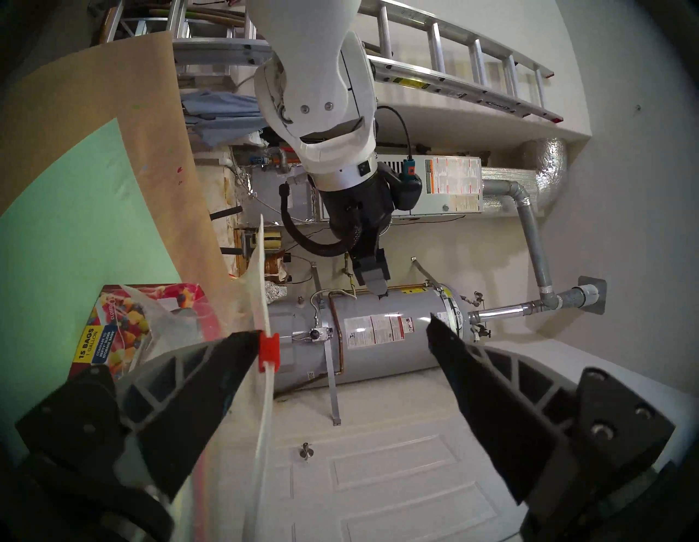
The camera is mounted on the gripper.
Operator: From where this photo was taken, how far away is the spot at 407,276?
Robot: 2379 mm
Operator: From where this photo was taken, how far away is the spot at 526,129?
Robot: 1708 mm
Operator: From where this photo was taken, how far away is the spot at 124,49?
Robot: 164 mm
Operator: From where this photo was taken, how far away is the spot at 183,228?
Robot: 322 mm
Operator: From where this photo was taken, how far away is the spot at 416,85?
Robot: 1221 mm
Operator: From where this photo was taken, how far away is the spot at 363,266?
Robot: 295 mm
